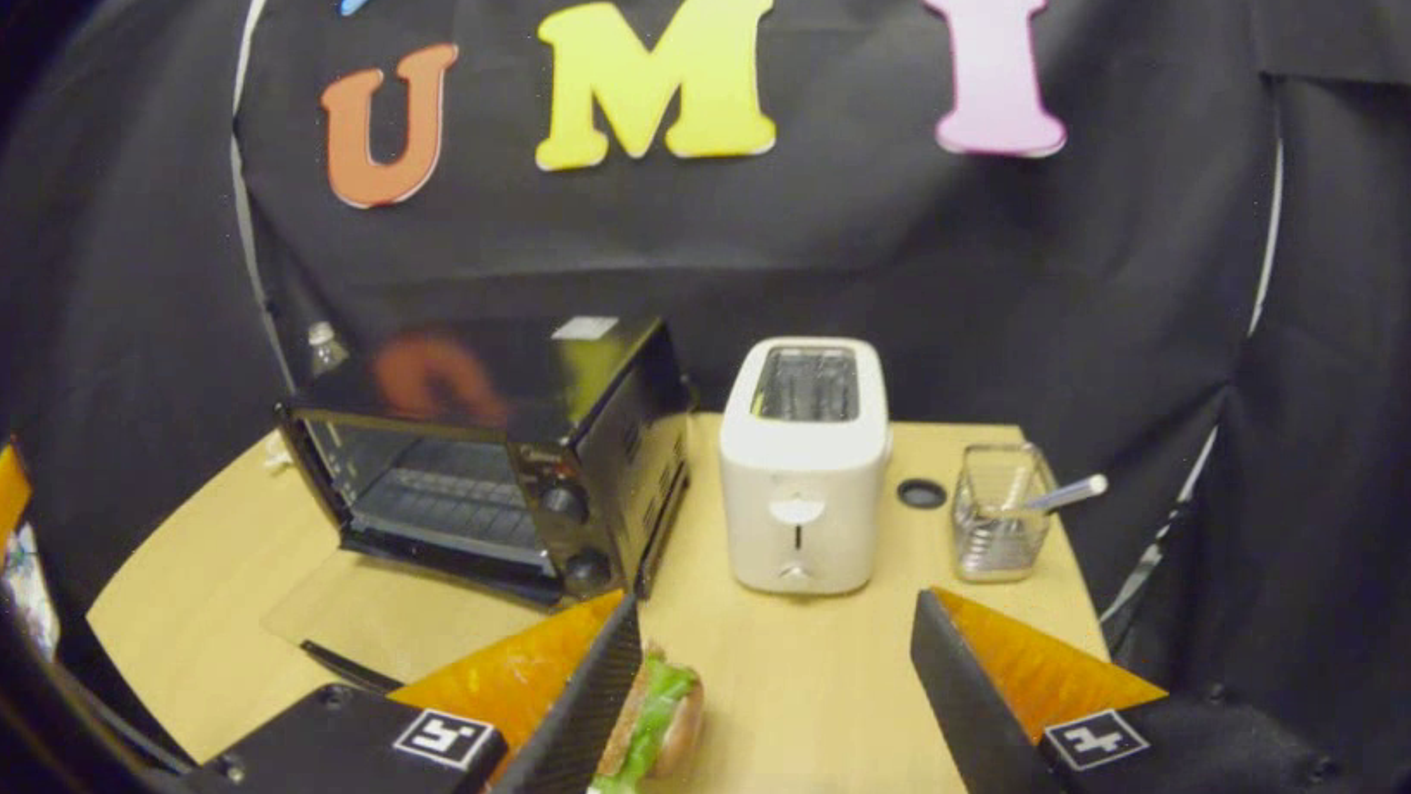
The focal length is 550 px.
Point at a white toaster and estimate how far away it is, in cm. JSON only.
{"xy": [804, 460], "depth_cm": 37.8}
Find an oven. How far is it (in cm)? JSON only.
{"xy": [497, 442], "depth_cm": 33.5}
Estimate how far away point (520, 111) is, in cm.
66.4
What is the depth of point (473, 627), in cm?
37.7
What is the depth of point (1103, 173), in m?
0.599
